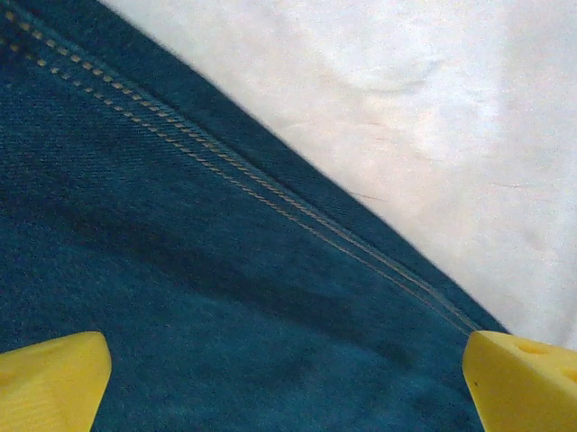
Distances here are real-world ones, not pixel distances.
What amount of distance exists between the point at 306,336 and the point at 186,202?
9.1 cm

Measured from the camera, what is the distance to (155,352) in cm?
14.3

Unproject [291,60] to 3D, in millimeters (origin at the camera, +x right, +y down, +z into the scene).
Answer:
(3, -66, 148)

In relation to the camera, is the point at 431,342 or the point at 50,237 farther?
the point at 431,342

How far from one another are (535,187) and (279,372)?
0.755ft

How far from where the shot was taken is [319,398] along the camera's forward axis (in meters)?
0.19

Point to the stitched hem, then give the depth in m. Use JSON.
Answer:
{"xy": [270, 193], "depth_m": 0.152}

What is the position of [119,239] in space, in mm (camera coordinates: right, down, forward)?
(-59, 8, 128)

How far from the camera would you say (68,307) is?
0.411ft

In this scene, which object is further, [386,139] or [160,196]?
[386,139]

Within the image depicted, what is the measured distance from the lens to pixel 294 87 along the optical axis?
0.497ft

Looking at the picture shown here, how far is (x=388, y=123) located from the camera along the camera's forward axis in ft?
0.59

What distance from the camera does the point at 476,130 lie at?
213mm

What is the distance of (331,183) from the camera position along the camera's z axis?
16.7 centimetres

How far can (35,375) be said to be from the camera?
0.220 ft

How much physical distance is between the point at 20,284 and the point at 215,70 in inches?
4.00

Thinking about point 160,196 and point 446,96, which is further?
point 446,96

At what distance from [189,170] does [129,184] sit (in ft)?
0.07
